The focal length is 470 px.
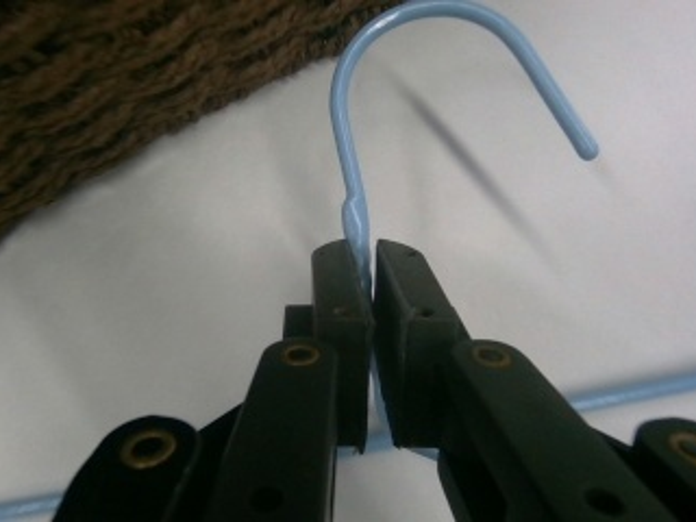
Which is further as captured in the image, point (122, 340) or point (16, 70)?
point (122, 340)

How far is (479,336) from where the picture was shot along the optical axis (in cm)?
13.4

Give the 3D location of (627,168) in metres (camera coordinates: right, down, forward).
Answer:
(0.082, -0.027, 0.144)

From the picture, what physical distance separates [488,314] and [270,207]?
70 millimetres

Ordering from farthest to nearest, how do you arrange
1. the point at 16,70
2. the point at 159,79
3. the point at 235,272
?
1. the point at 235,272
2. the point at 159,79
3. the point at 16,70

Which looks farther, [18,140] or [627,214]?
[627,214]

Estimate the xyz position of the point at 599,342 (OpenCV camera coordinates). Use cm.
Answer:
(6.9, 2.2, 13.4)

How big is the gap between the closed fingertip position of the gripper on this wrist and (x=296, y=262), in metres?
0.031

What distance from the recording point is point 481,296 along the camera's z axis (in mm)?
136

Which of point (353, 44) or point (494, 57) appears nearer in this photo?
point (353, 44)

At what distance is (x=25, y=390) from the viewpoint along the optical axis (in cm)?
12.9

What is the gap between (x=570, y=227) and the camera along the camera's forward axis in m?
0.140

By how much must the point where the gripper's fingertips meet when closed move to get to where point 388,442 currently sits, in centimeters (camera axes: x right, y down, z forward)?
(0.9, 4.2, 1.4)

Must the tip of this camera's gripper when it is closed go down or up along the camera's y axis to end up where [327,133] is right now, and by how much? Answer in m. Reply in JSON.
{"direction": "up", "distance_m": 0.046}

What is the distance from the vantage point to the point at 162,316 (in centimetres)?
13.4

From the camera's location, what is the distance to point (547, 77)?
14.8 centimetres

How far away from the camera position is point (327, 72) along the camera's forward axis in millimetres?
150

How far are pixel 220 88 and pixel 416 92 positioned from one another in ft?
0.197

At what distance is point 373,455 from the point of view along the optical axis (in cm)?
12.7

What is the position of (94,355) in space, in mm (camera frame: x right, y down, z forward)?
(-73, 27, 131)

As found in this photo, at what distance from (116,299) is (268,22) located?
0.089 metres

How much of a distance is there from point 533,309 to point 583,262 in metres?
0.020

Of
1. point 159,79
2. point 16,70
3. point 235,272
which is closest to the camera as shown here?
point 16,70

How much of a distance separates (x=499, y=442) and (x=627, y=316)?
9.9cm

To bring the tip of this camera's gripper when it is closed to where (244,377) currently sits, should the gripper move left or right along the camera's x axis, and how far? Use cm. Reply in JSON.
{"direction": "left", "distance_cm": 3.1}

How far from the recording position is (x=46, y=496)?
0.405 ft

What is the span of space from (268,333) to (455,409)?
72 mm
